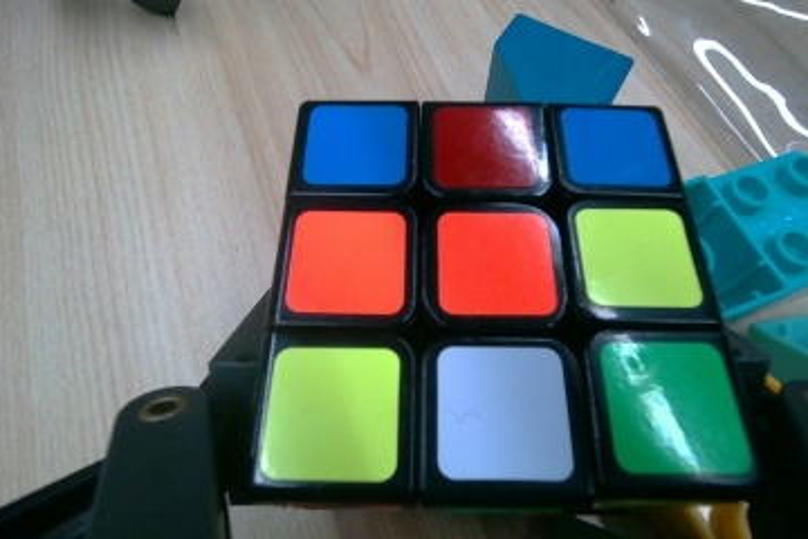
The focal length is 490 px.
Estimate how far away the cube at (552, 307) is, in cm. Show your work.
Actual size ≈ 6.3 cm
Endpoints: (271, 302), (718, 310)
Apparent size = sqrt((718 - 271)^2 + (310 - 302)^2) = 447 px
Depth = focal length * actual size / apparent size = 490 * 6.3 / 447 = 6.9 cm
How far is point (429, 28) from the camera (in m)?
0.166
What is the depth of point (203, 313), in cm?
11.9
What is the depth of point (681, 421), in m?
0.061
